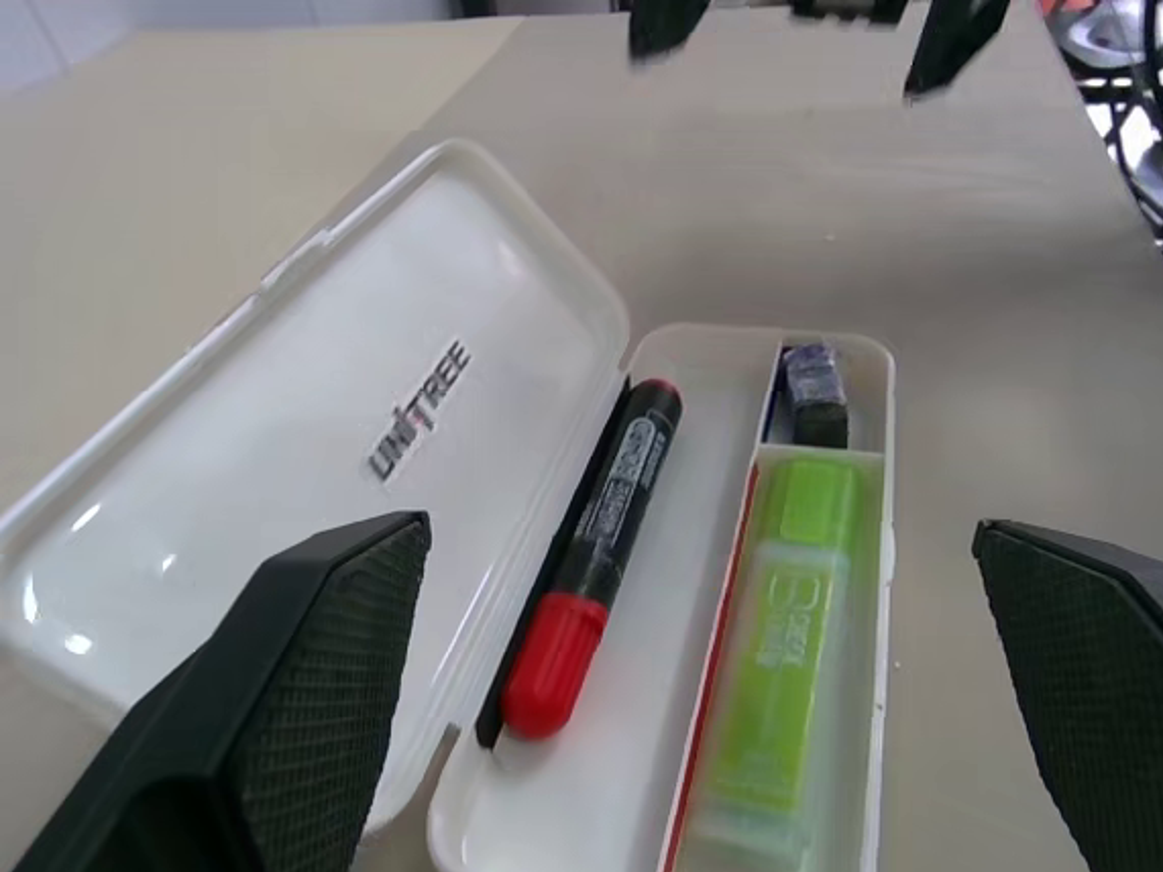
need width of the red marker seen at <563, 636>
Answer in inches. 0.6
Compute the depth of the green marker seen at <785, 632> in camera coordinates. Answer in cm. 18.9
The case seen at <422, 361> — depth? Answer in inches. 8.3
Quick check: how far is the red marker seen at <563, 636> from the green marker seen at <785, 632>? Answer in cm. 5.2
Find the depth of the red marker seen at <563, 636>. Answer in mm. 190
